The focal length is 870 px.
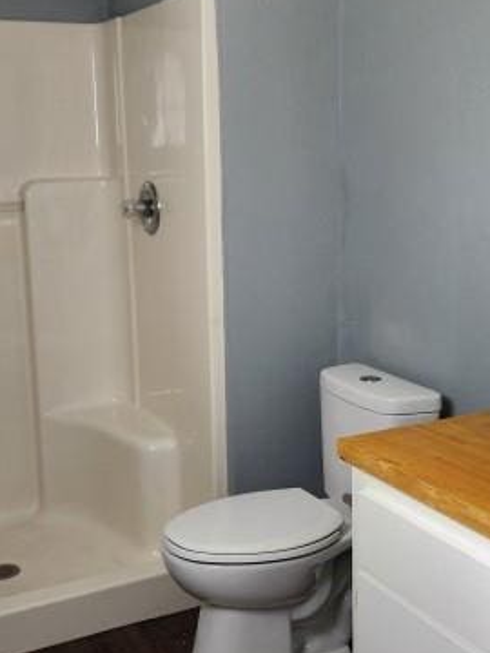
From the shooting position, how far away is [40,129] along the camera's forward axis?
2.94 meters

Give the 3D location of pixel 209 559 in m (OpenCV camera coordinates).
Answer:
(-0.08, 0.54, 2.00)

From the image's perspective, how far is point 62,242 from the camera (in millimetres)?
2990

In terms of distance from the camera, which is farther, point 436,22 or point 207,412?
point 207,412

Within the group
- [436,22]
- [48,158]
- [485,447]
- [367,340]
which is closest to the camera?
[485,447]

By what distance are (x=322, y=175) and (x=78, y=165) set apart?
3.11 feet

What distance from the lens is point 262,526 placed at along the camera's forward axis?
6.92 ft

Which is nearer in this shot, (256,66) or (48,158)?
(256,66)

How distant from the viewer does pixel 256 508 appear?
2210 millimetres

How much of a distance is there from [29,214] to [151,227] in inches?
18.0

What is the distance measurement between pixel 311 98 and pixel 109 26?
868mm

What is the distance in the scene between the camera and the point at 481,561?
1342 millimetres

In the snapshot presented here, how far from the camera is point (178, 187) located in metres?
2.57

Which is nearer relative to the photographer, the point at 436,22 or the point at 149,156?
the point at 436,22

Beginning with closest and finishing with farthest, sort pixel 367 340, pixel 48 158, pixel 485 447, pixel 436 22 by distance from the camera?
pixel 485 447, pixel 436 22, pixel 367 340, pixel 48 158

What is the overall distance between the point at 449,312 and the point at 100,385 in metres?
1.44

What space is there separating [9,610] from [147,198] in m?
1.30

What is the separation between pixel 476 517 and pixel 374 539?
0.31 meters

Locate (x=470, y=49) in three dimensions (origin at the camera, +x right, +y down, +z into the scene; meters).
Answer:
(0.51, -0.63, 2.01)

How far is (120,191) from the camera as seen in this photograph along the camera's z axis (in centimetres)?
302

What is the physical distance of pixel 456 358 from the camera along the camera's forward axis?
2154 millimetres

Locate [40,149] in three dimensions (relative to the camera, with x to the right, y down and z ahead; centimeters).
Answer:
(-69, -60, 295)

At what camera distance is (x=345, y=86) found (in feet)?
8.10
